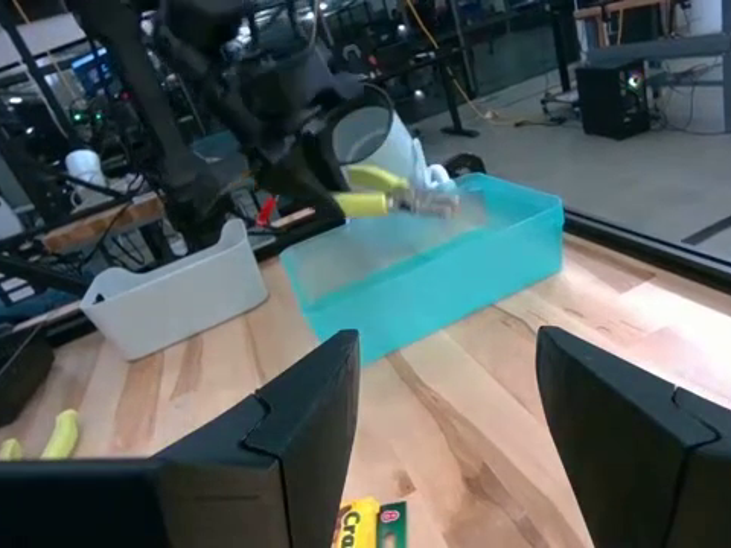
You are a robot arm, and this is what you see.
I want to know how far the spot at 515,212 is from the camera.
Somewhere near 528 mm.

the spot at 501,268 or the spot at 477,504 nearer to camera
The spot at 477,504 is closest.

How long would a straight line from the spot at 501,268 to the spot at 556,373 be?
Around 344 mm.

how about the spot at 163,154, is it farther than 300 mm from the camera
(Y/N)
Y

